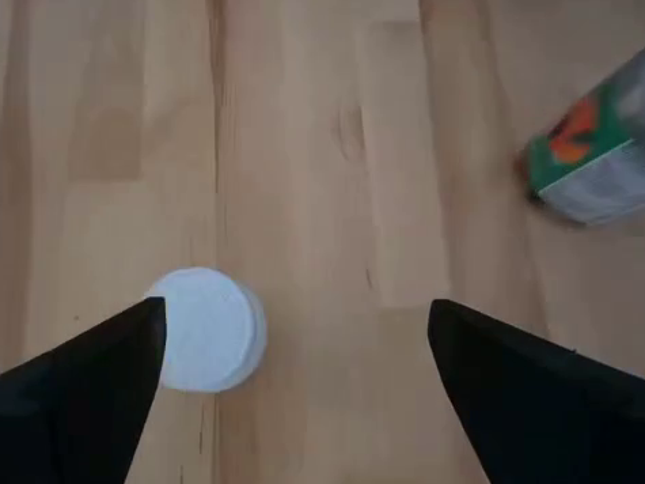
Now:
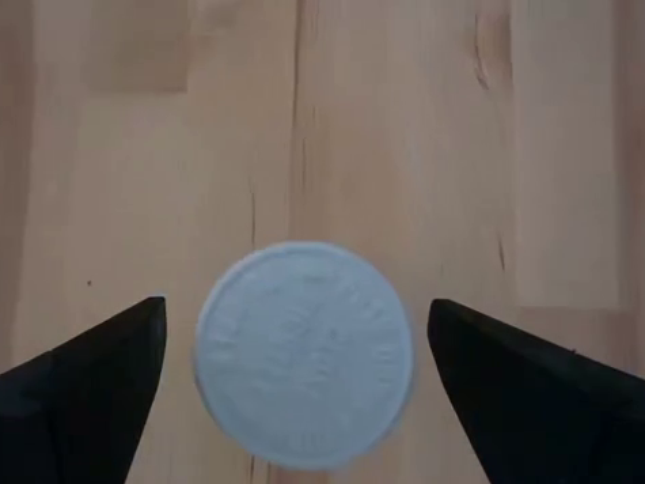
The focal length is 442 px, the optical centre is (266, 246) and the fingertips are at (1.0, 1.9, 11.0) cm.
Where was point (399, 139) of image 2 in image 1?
[290, 197]
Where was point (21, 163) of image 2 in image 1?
[25, 236]
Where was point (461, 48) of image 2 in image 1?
[328, 133]
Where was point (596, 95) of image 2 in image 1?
[422, 157]
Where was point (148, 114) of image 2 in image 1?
[115, 193]
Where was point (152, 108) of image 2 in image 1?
[117, 188]
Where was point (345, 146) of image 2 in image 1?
[253, 205]
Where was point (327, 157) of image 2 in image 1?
[241, 213]
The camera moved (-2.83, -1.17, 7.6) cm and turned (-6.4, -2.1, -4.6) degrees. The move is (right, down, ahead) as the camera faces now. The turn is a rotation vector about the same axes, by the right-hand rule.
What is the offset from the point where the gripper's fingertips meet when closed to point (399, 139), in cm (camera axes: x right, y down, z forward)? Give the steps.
In image 1: (290, 197)
Lens distortion: small
With the camera's turn undone = (290, 197) rotated by (6.4, 2.1, 4.6) degrees = (313, 149)
Disparity in x = 313 − 399 = -86 px
Pixels from centre = 313 − 266 = 47 px
Depth = (focal length × move right − pixels from centre × move ahead) ÷ disparity = (442 × (-2.83) − 47 × 7.6) ÷ (-86) = (-1250.86 − 357.2) ÷ (-86) = -1608.06 ÷ (-86) = 18.7 cm
Right of the camera = (x − centre x) × depth ÷ focal length = (399 − 266) × 18.7 ÷ 442 = 5.6 cm
Down from the camera = (y − centre y) × depth ÷ focal length = (139 − 246) × 18.7 ÷ 442 = -4.5 cm
From the fingertips = (right, down, depth) − fingertips = (5.6, -4.5, 18.7) − (1.0, 1.9, 11.0) = (4.6, -6.4, 7.7) cm
Would closing now pinch that exact spot? no
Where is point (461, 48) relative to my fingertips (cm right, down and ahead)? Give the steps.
In image 1: (328, 133)
Lens distortion: small
With the camera's turn undone = (328, 133) rotated by (6.4, 2.1, 4.6) degrees = (358, 84)
Disparity in x = 358 − 461 = -103 px
Pixels from centre = 358 − 266 = 92 px
Depth = (focal length × move right − pixels from centre × move ahead) ÷ disparity = (442 × (-2.83) − 92 × 7.6) ÷ (-103) = (-1250.86 − 699.2) ÷ (-103) = -1950.06 ÷ (-103) = 18.9 cm
Right of the camera = (x − centre x) × depth ÷ focal length = (461 − 266) × 18.9 ÷ 442 = 8.3 cm
Down from the camera = (y − centre y) × depth ÷ focal length = (48 − 246) × 18.9 ÷ 442 = -8.5 cm
From the fingertips = (right, down, depth) − fingertips = (8.3, -8.5, 18.9) − (1.0, 1.9, 11.0) = (7.3, -10.4, 7.9) cm
Would closing now pinch that exact spot? no
